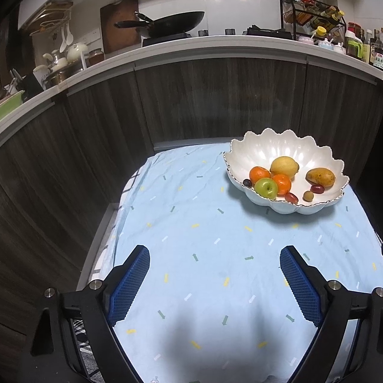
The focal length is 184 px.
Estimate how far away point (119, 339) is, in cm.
18.8
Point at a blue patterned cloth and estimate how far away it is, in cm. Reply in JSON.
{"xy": [205, 233], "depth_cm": 33.3}
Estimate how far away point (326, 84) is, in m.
0.480
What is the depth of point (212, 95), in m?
0.559
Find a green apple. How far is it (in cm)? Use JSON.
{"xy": [266, 187], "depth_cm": 33.8}
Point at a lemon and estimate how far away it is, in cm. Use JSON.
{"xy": [283, 166], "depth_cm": 37.7}
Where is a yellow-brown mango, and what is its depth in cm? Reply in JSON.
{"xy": [319, 177], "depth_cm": 35.8}
